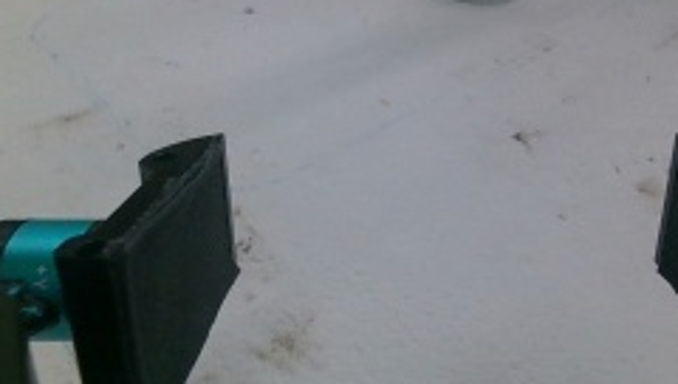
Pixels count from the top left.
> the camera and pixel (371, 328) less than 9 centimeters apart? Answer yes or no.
no
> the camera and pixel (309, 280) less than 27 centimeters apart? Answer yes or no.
yes
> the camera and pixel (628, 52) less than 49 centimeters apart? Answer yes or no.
yes
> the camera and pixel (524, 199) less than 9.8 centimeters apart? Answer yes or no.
no
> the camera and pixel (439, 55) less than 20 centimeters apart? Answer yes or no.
no
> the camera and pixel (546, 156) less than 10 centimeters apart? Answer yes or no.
no
